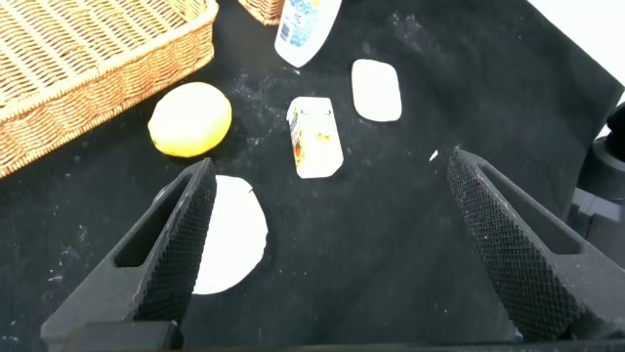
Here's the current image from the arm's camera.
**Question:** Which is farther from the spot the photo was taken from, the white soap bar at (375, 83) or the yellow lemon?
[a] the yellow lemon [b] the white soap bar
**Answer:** [b] the white soap bar

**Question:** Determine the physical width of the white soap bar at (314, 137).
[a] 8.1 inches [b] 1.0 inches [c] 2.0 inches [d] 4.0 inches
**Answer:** [c] 2.0 inches

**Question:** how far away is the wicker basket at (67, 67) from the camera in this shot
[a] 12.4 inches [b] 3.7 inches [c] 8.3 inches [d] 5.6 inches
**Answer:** [a] 12.4 inches

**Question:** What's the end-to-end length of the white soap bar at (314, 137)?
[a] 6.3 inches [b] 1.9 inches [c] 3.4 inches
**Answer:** [c] 3.4 inches

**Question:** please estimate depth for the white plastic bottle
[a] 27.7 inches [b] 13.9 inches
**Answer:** [b] 13.9 inches

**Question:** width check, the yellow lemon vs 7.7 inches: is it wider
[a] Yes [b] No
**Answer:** [b] No

